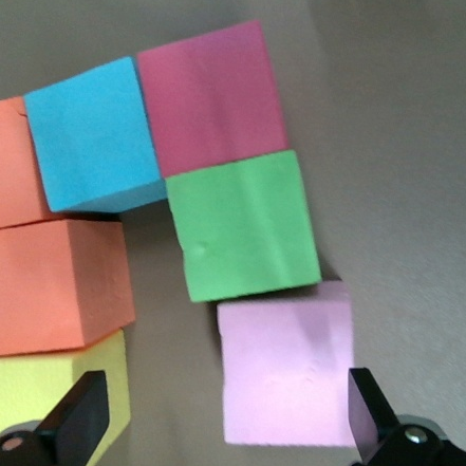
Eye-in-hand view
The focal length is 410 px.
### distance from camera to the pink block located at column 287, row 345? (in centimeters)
about 17.8 cm

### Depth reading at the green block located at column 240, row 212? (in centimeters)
about 18.2 cm

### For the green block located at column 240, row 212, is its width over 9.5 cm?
no

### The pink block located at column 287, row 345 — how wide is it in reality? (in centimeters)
about 5.6 cm

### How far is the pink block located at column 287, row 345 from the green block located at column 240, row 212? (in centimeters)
about 6.1 cm

